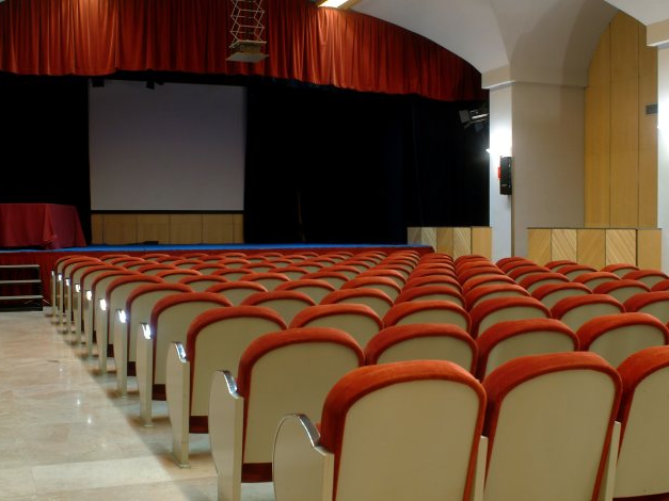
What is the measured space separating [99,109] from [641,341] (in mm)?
16397

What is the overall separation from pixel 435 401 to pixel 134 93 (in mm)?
17368

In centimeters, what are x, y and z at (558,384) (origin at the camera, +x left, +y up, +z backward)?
(-65, -39, -245)

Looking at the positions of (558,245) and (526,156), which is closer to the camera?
(558,245)

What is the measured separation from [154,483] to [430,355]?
1.39 m

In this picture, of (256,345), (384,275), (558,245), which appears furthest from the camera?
(558,245)

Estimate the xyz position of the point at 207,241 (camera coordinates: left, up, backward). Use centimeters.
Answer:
(295, 21, -1935)

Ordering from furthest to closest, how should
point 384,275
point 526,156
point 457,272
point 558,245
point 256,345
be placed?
point 526,156 > point 558,245 > point 457,272 > point 384,275 > point 256,345

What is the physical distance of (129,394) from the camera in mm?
5628

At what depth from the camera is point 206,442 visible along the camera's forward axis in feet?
14.3

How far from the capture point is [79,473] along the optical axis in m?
3.80

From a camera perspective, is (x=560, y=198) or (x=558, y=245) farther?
(x=560, y=198)

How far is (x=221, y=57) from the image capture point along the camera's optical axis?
15.1 metres

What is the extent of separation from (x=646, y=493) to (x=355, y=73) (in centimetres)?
1412

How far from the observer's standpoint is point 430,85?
17.1 metres

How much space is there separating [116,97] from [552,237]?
33.7 ft

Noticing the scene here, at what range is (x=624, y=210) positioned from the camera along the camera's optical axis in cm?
1578

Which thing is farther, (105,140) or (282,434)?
(105,140)

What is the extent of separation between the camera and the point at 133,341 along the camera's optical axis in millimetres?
5431

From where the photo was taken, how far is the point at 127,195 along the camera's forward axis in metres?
18.5

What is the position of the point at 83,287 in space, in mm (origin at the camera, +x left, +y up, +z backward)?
(2267, -333, -7520)

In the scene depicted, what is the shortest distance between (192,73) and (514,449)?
13.5 metres

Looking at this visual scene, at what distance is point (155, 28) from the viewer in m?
14.6
